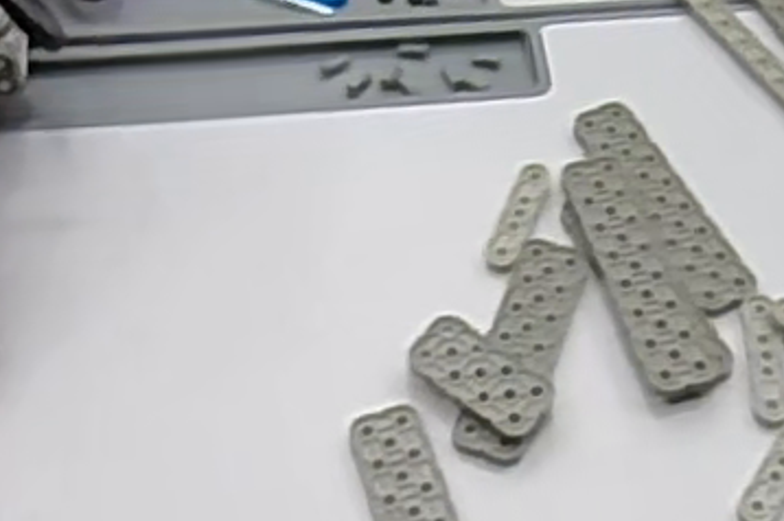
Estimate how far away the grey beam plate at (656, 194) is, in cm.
52.0
